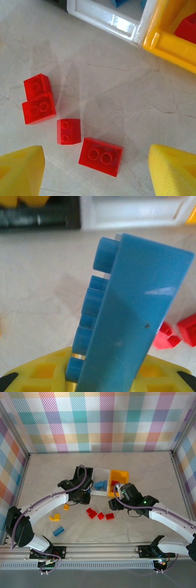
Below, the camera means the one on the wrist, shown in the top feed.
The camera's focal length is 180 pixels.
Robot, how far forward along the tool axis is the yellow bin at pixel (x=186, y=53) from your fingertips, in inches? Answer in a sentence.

Moving straight along its axis, the tool tip reaches the level of the yellow bin at pixel (x=186, y=53) after 4.5 inches.

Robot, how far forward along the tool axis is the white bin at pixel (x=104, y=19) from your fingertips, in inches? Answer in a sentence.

Moving straight along its axis, the tool tip reaches the level of the white bin at pixel (x=104, y=19) after 6.8 inches.

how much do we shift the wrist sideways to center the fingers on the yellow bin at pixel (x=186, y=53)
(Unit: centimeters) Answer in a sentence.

With respect to the gripper tips, the lateral displacement of the yellow bin at pixel (x=186, y=53) is 9.6 centimeters to the right.

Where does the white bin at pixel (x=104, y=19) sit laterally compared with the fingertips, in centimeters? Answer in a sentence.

To be in line with the white bin at pixel (x=104, y=19), the fingertips should slide 1.2 centimeters to the right.

